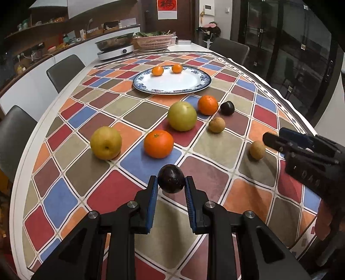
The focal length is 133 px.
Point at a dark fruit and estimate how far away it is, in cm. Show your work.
Position in the image: (171, 179)
Edge pixels: (160, 188), (181, 170)
Apparent span = √((181 - 160)² + (188 - 170)²) = 28 px
Real span ≈ 2.4 cm
Distance from the camera = focal length × real span / apparent span = 133 × 2.4 / 28 = 11.4 cm
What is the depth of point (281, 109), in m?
0.275
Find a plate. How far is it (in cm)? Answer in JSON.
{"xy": [172, 87], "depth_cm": 30.9}
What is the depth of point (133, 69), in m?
0.440
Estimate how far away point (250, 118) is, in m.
0.240
